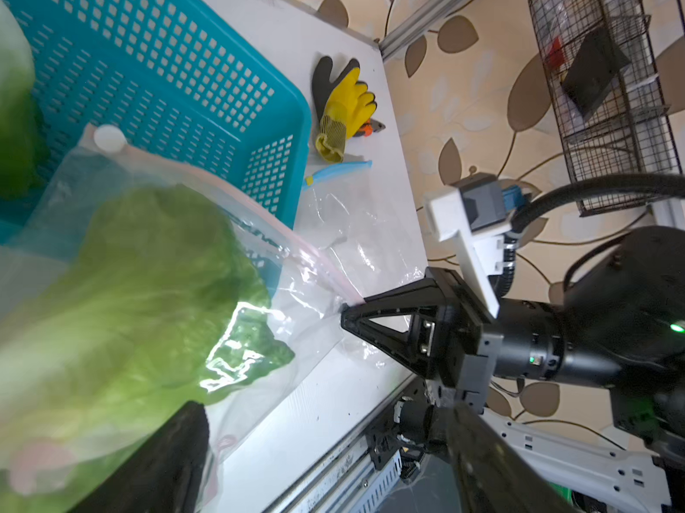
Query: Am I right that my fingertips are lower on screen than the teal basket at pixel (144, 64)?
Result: Yes.
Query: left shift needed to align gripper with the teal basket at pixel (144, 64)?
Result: yes
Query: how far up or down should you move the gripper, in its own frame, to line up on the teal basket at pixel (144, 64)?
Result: It's 118 mm up in the gripper's frame.
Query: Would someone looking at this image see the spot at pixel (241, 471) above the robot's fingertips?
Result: No.
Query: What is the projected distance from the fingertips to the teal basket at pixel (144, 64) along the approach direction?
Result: Still 321 mm.
